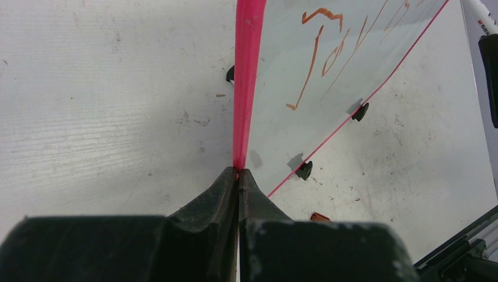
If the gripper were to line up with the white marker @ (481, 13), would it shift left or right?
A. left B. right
B

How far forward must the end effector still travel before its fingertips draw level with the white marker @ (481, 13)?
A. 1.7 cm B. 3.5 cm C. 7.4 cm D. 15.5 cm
D

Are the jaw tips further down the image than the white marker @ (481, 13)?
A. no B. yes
B

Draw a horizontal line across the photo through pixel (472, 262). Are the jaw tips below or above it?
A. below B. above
B

